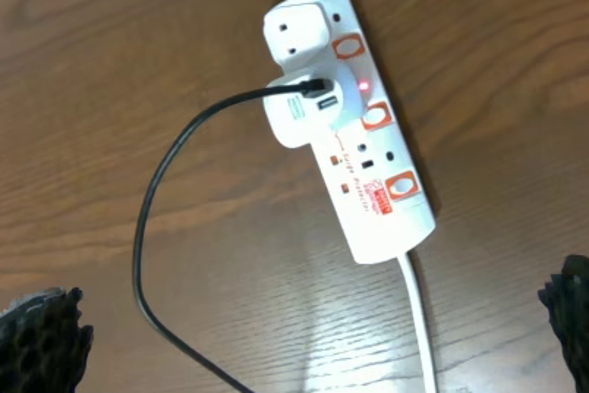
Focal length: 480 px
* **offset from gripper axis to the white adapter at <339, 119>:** Right by 0.03 metres, down by 0.05 metres.
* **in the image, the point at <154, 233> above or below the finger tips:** Above.
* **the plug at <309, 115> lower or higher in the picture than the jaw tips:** Higher.
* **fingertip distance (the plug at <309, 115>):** 0.24 metres.
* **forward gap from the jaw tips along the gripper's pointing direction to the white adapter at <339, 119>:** 0.23 metres.
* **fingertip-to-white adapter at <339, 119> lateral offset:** Right by 0.03 metres.
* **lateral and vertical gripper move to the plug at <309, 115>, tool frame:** Right by 0.01 metres, down by 0.05 metres.
